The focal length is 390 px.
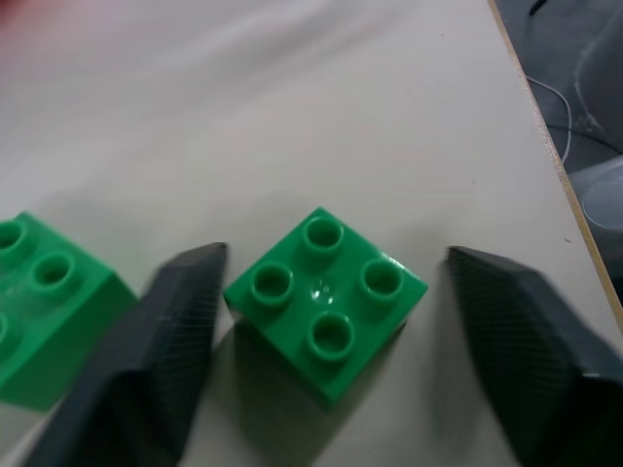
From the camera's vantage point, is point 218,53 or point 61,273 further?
point 218,53

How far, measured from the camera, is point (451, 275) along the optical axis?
10.1 cm

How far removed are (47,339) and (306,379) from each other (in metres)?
0.053

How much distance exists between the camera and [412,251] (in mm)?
106

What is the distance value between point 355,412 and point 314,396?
11 mm

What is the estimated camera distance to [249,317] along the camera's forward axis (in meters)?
0.079

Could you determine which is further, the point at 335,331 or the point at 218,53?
the point at 218,53

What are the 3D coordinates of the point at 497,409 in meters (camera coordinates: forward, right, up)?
(0.076, 0.038, -0.035)

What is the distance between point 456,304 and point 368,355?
0.113 ft

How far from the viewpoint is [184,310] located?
2.75 inches

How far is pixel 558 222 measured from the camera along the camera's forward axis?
0.110m

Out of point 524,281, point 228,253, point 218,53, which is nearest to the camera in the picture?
point 524,281

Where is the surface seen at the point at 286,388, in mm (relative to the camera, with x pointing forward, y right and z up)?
(90, -6, -36)

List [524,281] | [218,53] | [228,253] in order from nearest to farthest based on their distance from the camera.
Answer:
1. [524,281]
2. [228,253]
3. [218,53]

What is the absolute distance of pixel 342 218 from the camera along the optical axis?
11.3 centimetres

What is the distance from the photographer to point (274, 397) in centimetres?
8.9

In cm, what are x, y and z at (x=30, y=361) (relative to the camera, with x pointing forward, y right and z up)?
(7.5, -5.5, -2.5)

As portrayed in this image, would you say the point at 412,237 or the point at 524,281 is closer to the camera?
the point at 524,281

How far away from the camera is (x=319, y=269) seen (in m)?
0.085

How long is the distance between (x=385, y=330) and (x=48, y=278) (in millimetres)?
74

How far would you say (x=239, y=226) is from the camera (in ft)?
0.364

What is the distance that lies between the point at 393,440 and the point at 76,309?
74 mm
